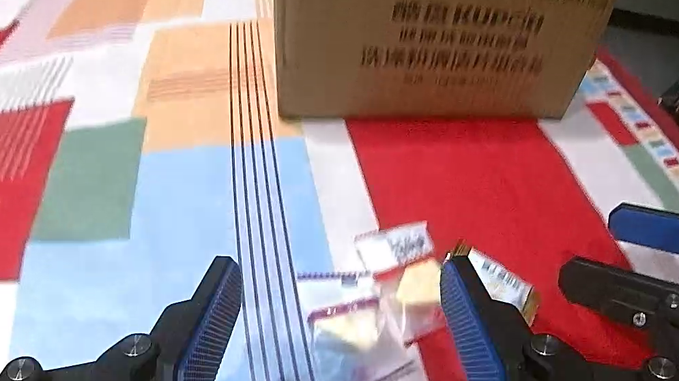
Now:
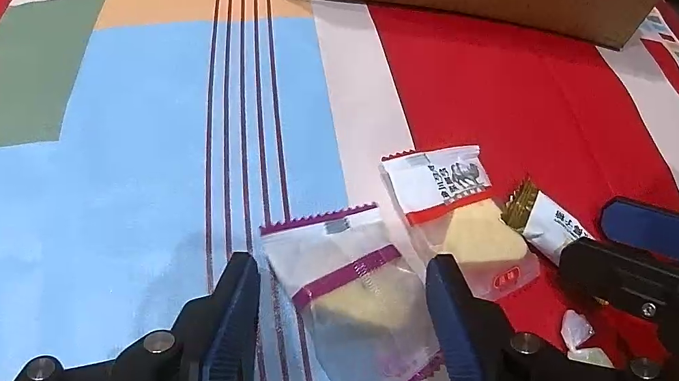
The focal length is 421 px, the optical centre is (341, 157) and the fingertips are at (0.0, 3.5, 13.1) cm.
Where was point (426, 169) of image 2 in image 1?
[385, 243]
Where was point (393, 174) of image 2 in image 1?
[362, 249]
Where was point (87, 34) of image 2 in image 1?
[136, 157]
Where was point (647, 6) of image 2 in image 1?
[577, 78]
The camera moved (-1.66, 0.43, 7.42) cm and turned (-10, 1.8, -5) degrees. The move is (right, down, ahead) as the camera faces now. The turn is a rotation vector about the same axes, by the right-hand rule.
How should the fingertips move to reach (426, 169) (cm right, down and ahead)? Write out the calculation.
In image 1: (385, 243)
Lens distortion: small
With the camera's turn undone = (385, 243) rotated by (10, -1.8, 5) degrees = (367, 171)
Shift in x = 367 - 426 = -59 px
Pixels from centre = 367 - 341 = 26 px
Depth = (focal length * move right - pixels from centre * move ahead) / shift = (421 * (-1.66) - 26 * 7.42) / (-59) = (-698.86 - 192.92) / (-59) = -891.78 / (-59) = 15.1 cm
Right of the camera = (x - centre x) * depth / focal length = (426 - 341) * 15.1 / 421 = 3.0 cm
Down from the camera = (y - centre y) * depth / focal length = (169 - 157) * 15.1 / 421 = 0.4 cm
Offset = (right, down, depth) - fingertips = (3.0, 0.4, 15.1) - (0.0, 3.5, 13.1) = (3.0, -3.1, 2.0) cm
Would closing now pinch that exact spot? no
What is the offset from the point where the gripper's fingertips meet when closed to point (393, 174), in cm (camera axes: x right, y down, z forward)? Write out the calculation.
In image 1: (362, 249)
Lens distortion: small
With the camera's turn undone = (362, 249) rotated by (10, -1.8, 5) degrees = (344, 175)
Shift in x = 344 - 393 = -49 px
Pixels from centre = 344 - 341 = 3 px
Depth = (focal length * move right - pixels from centre * move ahead) / shift = (421 * (-1.66) - 3 * 7.42) / (-49) = (-698.86 - 22.26) / (-49) = -721.12 / (-49) = 14.7 cm
Right of the camera = (x - centre x) * depth / focal length = (393 - 341) * 14.7 / 421 = 1.8 cm
Down from the camera = (y - centre y) * depth / focal length = (174 - 157) * 14.7 / 421 = 0.6 cm
Offset = (right, down, depth) - fingertips = (1.8, 0.6, 14.7) - (0.0, 3.5, 13.1) = (1.8, -2.9, 1.6) cm
Would closing now pinch that exact spot? no
